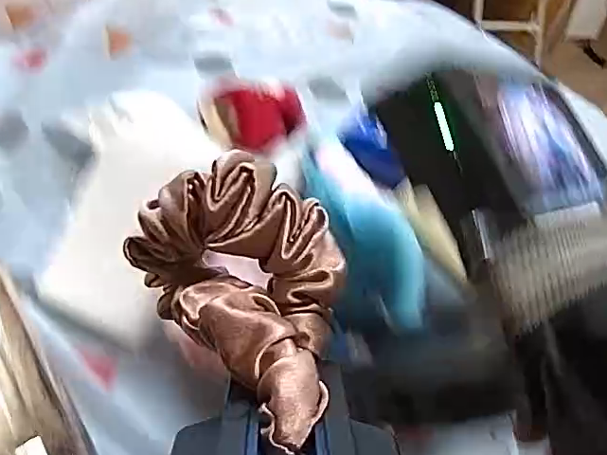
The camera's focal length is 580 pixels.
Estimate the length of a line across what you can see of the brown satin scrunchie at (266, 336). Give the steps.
Real size: about 3.7 cm
Opposite edges: (202, 344), (329, 233)
Size in pixels = sqrt((329 - 202)^2 + (344 - 233)^2) = 169 px
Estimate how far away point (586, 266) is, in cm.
12.5
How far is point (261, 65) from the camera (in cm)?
47.4
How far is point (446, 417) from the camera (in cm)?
14.2
